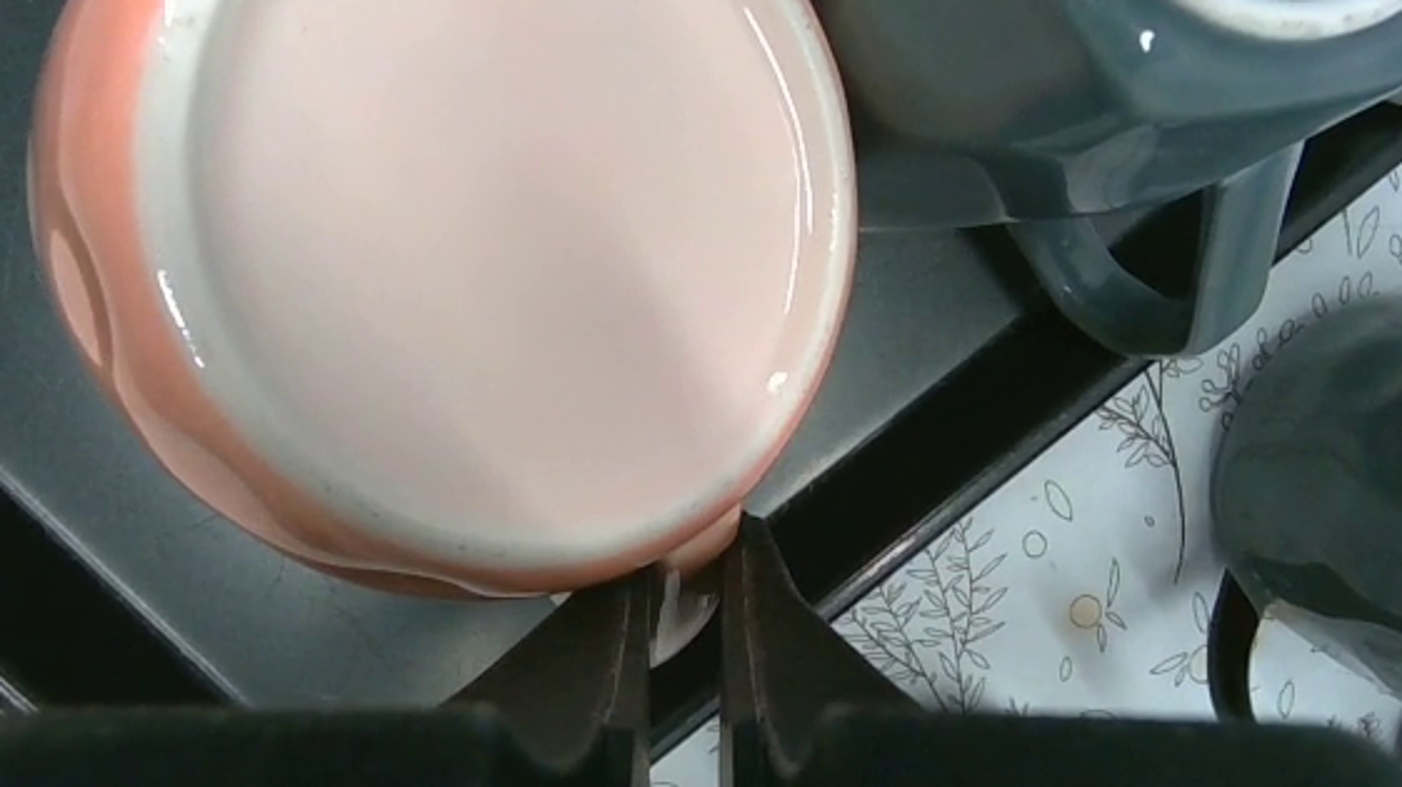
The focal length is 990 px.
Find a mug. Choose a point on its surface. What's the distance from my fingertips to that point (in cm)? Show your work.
Where the fingertips would meet: at (691, 534), depth ≈ 14.9 cm
Mug: at (441, 166), depth ≈ 9.3 cm
Ahead = object depth - fingertip depth = 9.3 - 14.9 = -5.6 cm
Right of the fingertips ≈ -2.3 cm
Down from the fingertips ≈ -4.2 cm
Distance = sqrt(ahead^2 + right^2 + down^2) = sqrt((-5.6)^2 + (-2.3)^2 + (-4.2)^2) = 7.4 cm
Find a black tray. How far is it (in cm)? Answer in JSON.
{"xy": [63, 570], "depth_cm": 18.1}
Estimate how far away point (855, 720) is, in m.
0.04
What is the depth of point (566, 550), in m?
0.10
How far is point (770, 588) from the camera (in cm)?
11.0
